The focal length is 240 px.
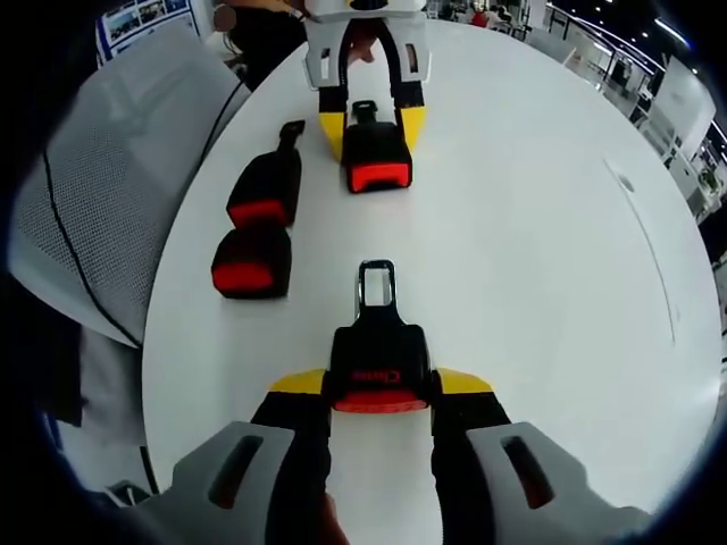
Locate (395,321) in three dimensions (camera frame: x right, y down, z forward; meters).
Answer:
(0.014, 0.030, 0.136)

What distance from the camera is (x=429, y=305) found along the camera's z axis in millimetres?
149

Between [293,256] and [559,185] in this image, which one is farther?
[559,185]

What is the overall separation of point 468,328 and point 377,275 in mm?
68

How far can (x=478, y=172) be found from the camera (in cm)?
20.1

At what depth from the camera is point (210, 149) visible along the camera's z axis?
25.2 centimetres

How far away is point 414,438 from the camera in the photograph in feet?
0.373

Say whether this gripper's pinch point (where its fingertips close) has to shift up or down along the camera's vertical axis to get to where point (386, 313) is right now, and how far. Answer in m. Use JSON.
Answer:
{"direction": "up", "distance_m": 0.036}

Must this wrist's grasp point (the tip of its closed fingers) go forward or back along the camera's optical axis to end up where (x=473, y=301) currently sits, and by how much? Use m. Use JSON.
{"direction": "forward", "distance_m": 0.023}

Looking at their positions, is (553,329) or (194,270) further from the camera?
(194,270)

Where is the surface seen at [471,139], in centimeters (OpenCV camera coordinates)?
(11.2, -14.8, 22.6)

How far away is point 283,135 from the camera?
0.738ft

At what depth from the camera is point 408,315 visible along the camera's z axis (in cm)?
14.7

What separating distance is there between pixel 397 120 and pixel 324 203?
0.094m

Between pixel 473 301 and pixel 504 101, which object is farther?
pixel 504 101

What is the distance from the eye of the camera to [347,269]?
16.2cm

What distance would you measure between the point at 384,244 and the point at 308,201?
7.5 centimetres

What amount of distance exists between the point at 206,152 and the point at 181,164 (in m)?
0.046

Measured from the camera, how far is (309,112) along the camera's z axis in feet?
0.849

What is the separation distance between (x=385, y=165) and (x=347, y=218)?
5.0cm

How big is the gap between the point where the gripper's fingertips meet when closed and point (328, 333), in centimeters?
4.2

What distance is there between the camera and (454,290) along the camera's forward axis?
15.3 cm

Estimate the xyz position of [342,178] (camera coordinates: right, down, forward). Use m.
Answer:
(-0.026, -0.080, 0.199)

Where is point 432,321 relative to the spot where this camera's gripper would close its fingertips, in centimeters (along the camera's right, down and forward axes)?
(3.3, -3.0, 1.9)

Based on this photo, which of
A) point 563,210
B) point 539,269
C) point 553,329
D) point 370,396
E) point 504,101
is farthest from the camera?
point 504,101

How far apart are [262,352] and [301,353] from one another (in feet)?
0.089

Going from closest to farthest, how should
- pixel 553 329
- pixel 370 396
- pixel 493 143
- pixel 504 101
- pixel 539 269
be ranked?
1. pixel 370 396
2. pixel 553 329
3. pixel 539 269
4. pixel 493 143
5. pixel 504 101
